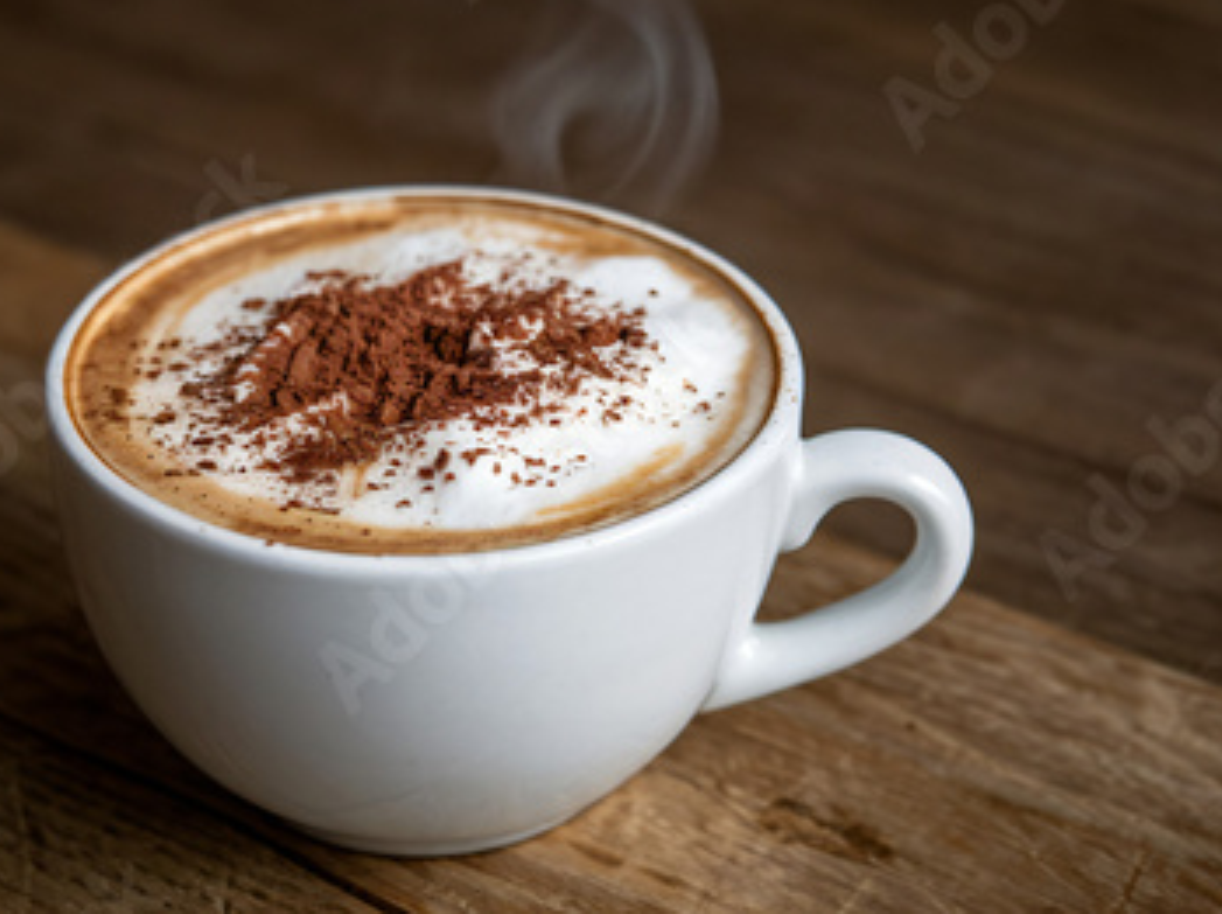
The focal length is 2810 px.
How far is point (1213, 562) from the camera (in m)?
0.456
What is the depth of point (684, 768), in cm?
41.2
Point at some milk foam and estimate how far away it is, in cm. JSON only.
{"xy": [477, 453], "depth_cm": 36.6}
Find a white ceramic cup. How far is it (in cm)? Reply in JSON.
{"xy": [488, 628], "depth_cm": 35.3}
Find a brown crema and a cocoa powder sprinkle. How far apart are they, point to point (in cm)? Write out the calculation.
Brown crema: pixel (383, 365), depth ≈ 38.7 cm
Cocoa powder sprinkle: pixel (407, 362), depth ≈ 38.9 cm
Gap across the image ≈ 0.3 cm
Depth gap = 38.9 − 38.7 = 0.2 cm
Distance = √(gap across the image² + depth gap²) = √(0.3² + 0.2²) = 0.4 cm
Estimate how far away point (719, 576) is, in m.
0.371
